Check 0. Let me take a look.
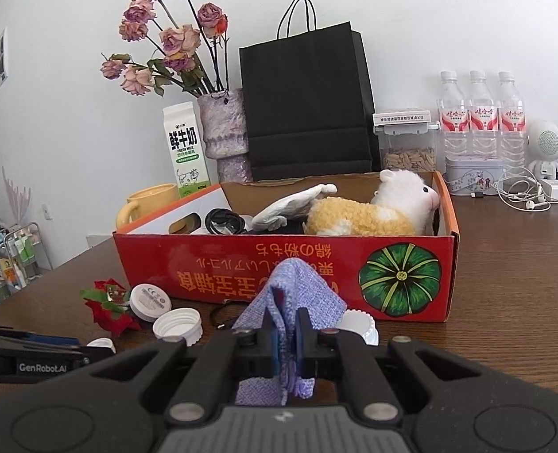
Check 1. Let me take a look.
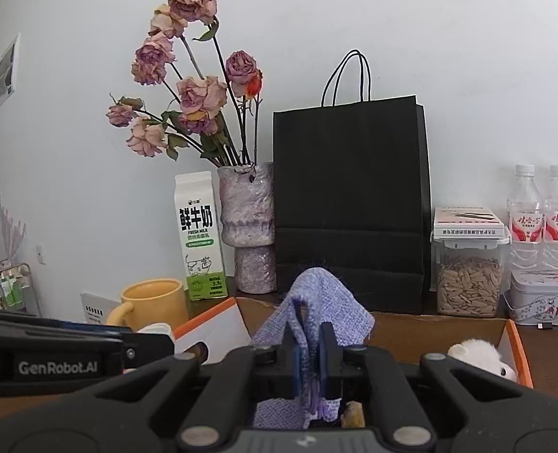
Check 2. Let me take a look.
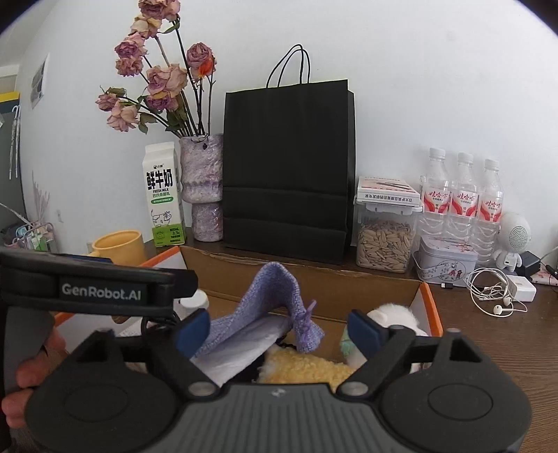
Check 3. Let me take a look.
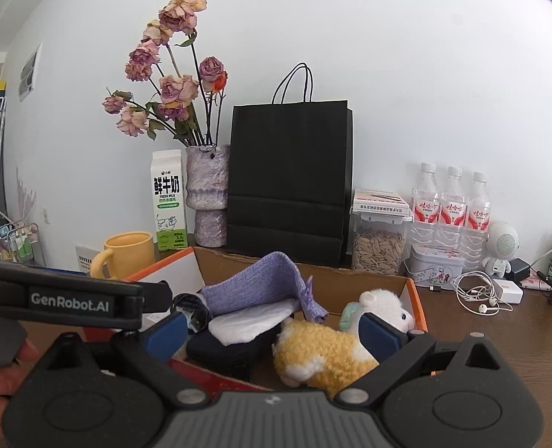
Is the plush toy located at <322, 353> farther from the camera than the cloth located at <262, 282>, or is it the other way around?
cloth

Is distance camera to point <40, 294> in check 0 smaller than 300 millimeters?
Nope.

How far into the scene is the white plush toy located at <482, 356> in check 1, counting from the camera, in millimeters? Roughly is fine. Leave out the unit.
222

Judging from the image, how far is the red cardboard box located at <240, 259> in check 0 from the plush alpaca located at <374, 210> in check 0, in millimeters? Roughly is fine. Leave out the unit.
122

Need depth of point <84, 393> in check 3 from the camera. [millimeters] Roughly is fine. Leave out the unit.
44

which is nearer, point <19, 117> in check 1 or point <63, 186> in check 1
point <63, 186> in check 1

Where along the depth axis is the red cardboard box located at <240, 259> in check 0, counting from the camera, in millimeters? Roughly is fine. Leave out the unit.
264

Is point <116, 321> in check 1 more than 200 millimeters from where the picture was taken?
Yep.

